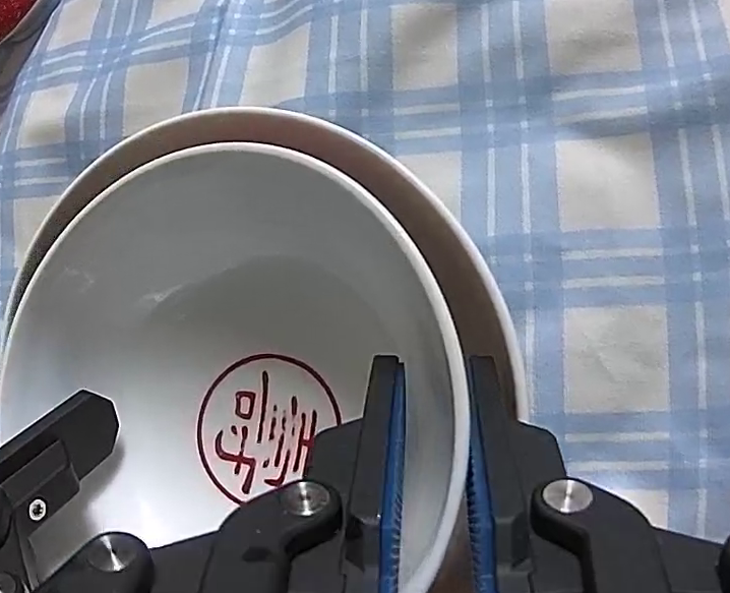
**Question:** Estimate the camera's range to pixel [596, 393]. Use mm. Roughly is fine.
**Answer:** I'd say 156 mm.

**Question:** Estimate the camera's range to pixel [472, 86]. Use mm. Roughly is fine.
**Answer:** I'd say 182 mm.

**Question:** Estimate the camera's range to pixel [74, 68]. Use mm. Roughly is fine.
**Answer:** I'd say 238 mm.

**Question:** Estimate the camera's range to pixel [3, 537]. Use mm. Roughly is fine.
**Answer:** I'd say 102 mm.

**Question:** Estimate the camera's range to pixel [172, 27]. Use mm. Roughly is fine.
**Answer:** I'd say 228 mm.

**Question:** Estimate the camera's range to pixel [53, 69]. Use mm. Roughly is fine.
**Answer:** I'd say 242 mm.

